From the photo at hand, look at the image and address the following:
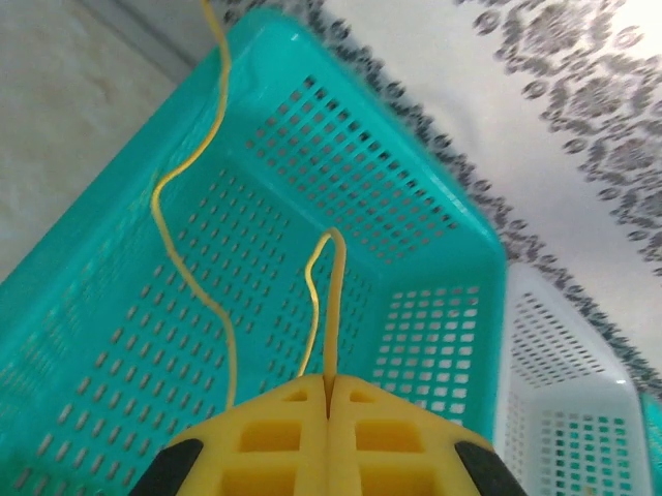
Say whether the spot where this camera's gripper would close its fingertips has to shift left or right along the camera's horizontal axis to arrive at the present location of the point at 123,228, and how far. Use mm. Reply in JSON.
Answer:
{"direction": "left", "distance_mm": 87}

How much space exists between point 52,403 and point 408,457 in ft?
0.686

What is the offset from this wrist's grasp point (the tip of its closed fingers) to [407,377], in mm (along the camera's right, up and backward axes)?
(63, -62, -217)

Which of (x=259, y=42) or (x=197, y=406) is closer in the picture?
(x=259, y=42)

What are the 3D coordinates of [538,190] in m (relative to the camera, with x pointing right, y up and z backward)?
(0.183, 0.052, -0.346)

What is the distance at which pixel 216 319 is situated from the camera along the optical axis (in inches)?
10.58

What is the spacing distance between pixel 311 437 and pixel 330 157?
258 mm

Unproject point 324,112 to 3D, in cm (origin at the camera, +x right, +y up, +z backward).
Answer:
(0.0, 9.5, -27.8)

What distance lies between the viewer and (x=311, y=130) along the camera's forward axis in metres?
0.290

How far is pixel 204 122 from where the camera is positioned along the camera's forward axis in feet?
0.643

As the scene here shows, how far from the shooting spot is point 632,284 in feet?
1.322

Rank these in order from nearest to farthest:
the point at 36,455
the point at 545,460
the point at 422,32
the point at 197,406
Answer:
the point at 36,455
the point at 197,406
the point at 422,32
the point at 545,460

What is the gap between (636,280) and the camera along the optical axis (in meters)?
0.398

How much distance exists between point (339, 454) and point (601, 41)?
294mm

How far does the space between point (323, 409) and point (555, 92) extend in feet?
0.960

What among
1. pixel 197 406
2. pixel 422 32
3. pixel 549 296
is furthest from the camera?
pixel 549 296

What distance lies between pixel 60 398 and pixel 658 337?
1.884 ft

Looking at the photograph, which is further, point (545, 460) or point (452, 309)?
point (545, 460)

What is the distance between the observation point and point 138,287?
24.1 centimetres

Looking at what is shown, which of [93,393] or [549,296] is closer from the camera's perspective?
[93,393]

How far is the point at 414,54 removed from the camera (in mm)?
284

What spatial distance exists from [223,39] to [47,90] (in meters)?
0.128

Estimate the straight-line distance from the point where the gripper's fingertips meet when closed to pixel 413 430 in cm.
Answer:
2.8

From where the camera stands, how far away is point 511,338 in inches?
11.91

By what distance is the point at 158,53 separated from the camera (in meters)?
0.304

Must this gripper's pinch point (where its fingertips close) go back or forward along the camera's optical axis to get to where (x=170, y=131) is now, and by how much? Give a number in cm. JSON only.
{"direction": "forward", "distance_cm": 8.0}

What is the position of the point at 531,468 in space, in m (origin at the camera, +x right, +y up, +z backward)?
(0.228, -0.239, -0.442)
